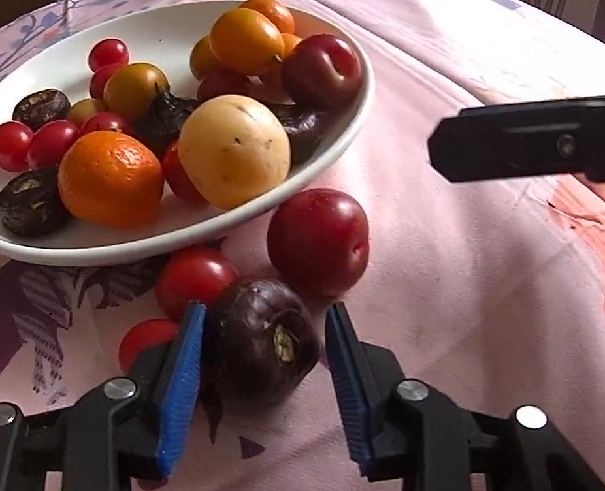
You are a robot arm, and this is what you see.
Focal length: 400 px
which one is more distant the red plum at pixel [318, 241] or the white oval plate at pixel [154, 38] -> the white oval plate
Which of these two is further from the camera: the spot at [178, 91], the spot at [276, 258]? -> the spot at [178, 91]
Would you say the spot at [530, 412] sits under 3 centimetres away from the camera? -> no
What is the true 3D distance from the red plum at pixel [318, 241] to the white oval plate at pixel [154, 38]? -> 25.3 centimetres
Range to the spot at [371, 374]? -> 9.0 centimetres
